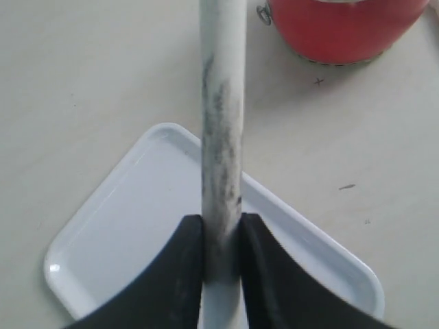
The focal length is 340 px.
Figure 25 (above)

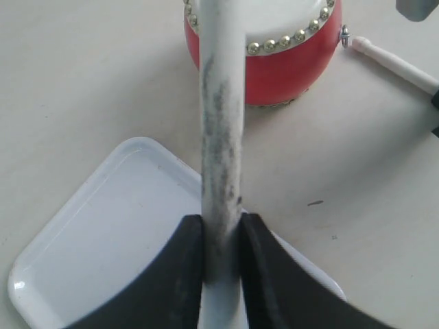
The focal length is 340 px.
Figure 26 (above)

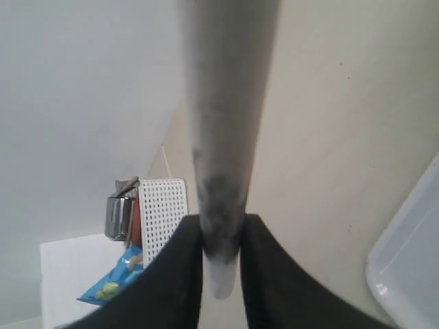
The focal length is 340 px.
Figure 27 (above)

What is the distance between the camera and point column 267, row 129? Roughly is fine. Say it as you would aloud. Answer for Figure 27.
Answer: forty-one centimetres
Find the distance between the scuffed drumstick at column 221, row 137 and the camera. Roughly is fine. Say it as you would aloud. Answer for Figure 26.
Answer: ten centimetres
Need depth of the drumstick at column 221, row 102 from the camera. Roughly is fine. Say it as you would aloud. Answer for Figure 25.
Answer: ten centimetres
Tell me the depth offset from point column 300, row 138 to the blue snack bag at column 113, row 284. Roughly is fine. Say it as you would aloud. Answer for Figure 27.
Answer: twenty-seven centimetres
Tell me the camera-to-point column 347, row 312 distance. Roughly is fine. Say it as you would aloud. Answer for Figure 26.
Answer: six centimetres
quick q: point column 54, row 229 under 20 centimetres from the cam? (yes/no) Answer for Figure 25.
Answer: no
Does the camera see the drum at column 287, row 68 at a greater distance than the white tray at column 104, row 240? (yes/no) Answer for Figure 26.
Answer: no
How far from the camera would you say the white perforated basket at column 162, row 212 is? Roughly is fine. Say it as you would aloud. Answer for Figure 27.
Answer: sixty centimetres
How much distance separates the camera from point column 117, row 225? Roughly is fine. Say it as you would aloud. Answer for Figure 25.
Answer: thirty-three centimetres
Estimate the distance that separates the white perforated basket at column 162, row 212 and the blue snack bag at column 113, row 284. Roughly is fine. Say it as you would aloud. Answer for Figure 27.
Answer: seventeen centimetres
